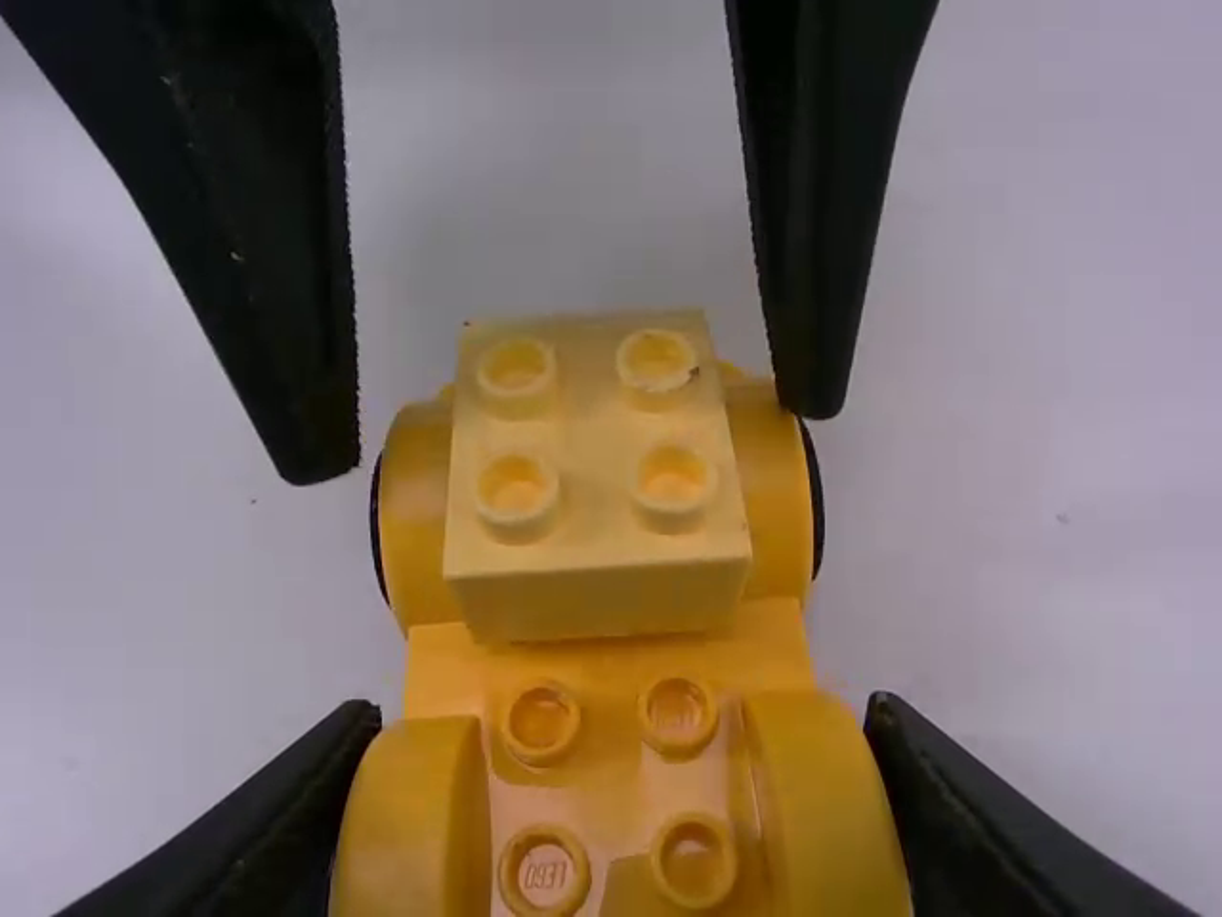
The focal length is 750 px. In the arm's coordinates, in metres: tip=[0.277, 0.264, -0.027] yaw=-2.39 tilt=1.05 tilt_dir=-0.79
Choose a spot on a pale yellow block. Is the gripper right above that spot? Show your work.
Pale yellow block: pixel (596, 447)
Spot straight below the gripper: (618, 742)
Gap right in the image ≈ -0.001 m
Gap up in the image ≈ 0.025 m
Image right, in the arm's axes = (cos(yaw), sin(yaw)) = (cos(-2.39), sin(-2.39)) = (-0.731, -0.683)
Image up, in the arm's axes = (-sin(yaw), cos(yaw)) = (0.683, -0.731)
Move = gap right × image right + gap up × image up = -0.001 × (-0.731, -0.683) + 0.025 × (0.683, -0.731) = (0.018, -0.018) m
Target = tip + move = (0.277, 0.264) + (0.018, -0.018) = (0.295, 0.246) m
Distance to move = √(0.018² + (-0.018)²) = 0.025 m
Lined up (within 0.02 m)? 0.025 ≥ 0.02, so no
